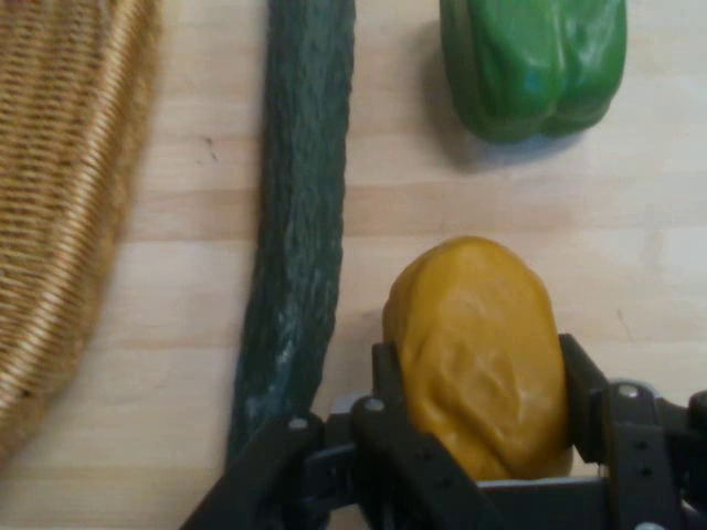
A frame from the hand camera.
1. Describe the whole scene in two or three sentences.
A black gripper is around a yellowish-brown, potato-like object above a light wooden surface. A long dark green cucumber and a green bell pepper lie nearby. Part of a woven basket is visible along the left side.
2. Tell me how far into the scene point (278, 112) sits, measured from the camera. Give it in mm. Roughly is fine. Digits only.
277
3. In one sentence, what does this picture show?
The picture shows a black gripper at a yellowish-brown, potato-like object, with a cucumber, a green bell pepper and a woven basket around it.
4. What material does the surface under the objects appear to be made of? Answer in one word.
Wood
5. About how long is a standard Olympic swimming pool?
A standard Olympic swimming pool is 50 metres long.
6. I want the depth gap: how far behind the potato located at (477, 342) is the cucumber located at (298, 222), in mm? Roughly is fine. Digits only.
99
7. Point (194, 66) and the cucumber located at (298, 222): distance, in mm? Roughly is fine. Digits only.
109
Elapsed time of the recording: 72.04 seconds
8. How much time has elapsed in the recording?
The elapsed time is 72.04 seconds.
